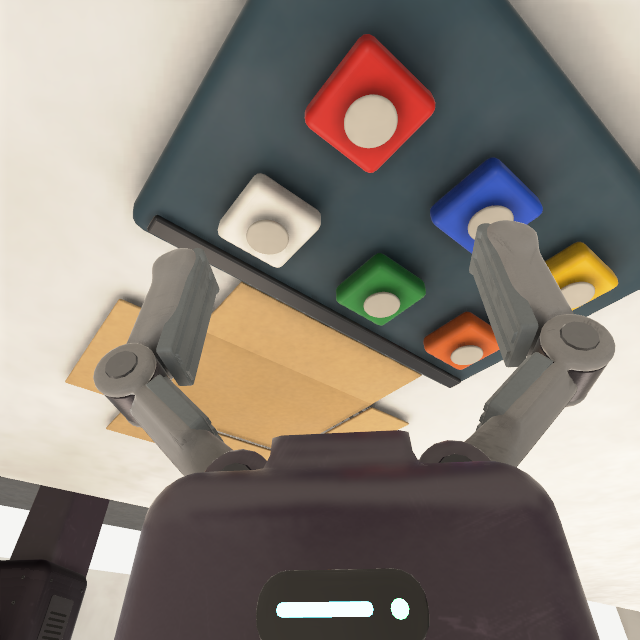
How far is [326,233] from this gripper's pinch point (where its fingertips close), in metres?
0.111

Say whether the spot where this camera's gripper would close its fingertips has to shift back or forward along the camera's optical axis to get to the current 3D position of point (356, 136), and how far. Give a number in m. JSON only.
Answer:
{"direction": "forward", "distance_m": 0.049}

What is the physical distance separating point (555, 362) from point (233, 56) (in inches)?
6.14

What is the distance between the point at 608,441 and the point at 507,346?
46.9cm

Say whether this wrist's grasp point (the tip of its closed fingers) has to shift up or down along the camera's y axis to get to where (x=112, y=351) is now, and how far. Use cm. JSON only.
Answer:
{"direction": "down", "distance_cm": 2.4}

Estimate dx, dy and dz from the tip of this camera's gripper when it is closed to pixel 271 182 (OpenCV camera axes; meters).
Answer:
(-0.027, -0.044, 0.078)

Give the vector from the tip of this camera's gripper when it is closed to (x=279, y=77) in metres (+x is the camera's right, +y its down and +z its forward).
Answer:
(-0.021, -0.076, 0.051)

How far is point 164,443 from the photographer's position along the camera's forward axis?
8.4cm

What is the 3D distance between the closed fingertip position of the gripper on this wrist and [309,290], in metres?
0.141

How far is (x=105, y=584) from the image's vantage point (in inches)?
179.01

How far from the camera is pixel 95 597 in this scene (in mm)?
4440

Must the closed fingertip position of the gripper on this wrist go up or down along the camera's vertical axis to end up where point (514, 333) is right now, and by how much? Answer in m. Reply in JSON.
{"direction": "down", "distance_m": 0.020}

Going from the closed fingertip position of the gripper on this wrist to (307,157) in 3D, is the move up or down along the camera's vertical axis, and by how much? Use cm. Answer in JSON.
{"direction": "up", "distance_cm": 5.5}

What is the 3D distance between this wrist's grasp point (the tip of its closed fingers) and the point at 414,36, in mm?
98

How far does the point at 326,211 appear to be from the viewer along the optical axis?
0.216 meters

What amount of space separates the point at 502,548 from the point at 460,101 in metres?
0.173

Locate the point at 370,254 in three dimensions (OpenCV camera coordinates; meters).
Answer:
(0.027, -0.035, 0.237)

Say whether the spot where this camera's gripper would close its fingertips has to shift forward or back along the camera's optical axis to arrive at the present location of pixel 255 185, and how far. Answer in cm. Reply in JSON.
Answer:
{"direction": "forward", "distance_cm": 7.3}

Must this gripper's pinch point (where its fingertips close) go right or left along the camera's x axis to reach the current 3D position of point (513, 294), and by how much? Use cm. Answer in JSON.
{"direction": "right", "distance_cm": 3.6}

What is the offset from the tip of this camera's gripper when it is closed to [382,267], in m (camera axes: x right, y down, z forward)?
(0.027, -0.010, 0.108)
